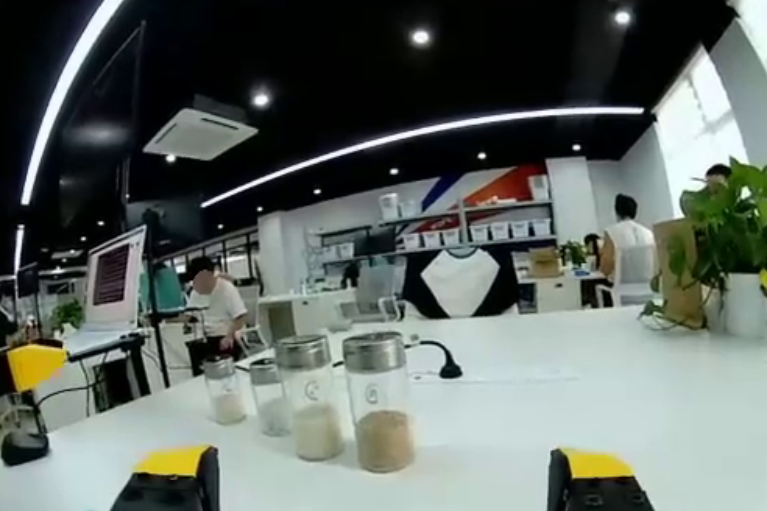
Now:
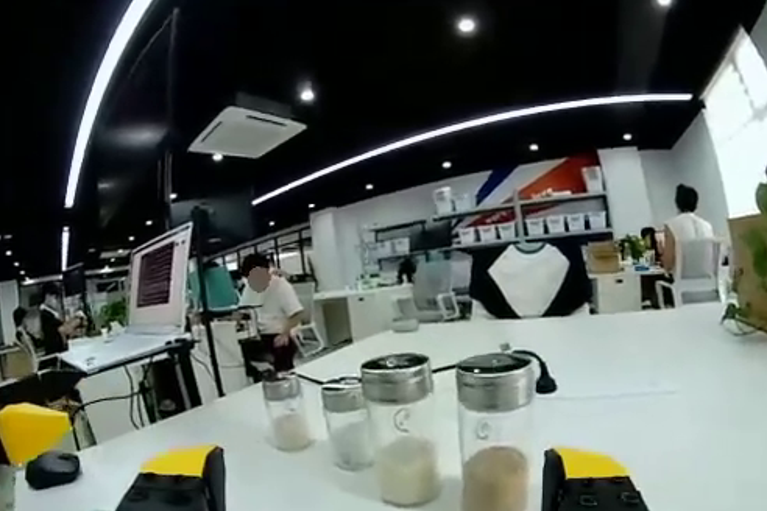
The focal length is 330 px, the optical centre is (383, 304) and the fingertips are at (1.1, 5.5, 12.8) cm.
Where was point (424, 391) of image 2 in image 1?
[322, 361]
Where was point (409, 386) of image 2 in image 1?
[310, 355]
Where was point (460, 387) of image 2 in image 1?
[346, 355]
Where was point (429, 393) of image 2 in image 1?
[326, 363]
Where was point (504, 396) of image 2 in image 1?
[377, 360]
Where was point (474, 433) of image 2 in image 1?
[364, 397]
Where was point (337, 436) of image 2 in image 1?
[263, 409]
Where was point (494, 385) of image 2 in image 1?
[369, 351]
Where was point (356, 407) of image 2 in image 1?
[275, 380]
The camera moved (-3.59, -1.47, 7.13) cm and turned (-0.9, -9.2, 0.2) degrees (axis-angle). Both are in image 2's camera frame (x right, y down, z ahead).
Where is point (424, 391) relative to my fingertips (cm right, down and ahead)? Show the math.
Same point in image 1: (322, 361)
Lens distortion: small
Without the rotation = (322, 361) rotated by (0.9, 9.2, -0.2) degrees = (376, 355)
Disparity in x = 376 - 424 = -48 px
Pixels from centre = 376 - 383 = -7 px
Depth = (focal length * move right - pixels from centre * move ahead) / disparity = (330 * (-3.59) - (-7) * 7.13) / (-48) = (-1184.7 - (-49.91)) / (-48) = -1134.79 / (-48) = 23.6 cm
Right of the camera ≈ 3.0 cm
Down from the camera ≈ 6.4 cm
From the fingertips = (right, down, depth) - fingertips = (3.0, 6.4, 23.6) - (1.1, 5.5, 12.8) = (1.9, 0.9, 10.8) cm
Would the fingertips close on that exact spot? no
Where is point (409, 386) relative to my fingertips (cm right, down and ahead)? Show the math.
Same point in image 1: (310, 355)
Lens distortion: small
Without the rotation = (310, 355) rotated by (0.9, 9.2, -0.2) degrees = (364, 349)
Disparity in x = 364 - 409 = -45 px
Pixels from centre = 364 - 383 = -19 px
Depth = (focal length * move right - pixels from centre * move ahead) / disparity = (330 * (-3.59) - (-19) * 7.13) / (-45) = (-1184.7 - (-135.47)) / (-45) = -1049.23 / (-45) = 23.3 cm
Right of the camera = (x - centre x) * depth / focal length = (409 - 383) * 23.3 / 330 = 1.8 cm
Down from the camera = (y - centre y) * depth / focal length = (386 - 304) * 23.3 / 330 = 5.8 cm
From the fingertips = (right, down, depth) - fingertips = (1.8, 5.8, 23.3) - (1.1, 5.5, 12.8) = (0.7, 0.3, 10.5) cm
Would the fingertips close on that exact spot? no
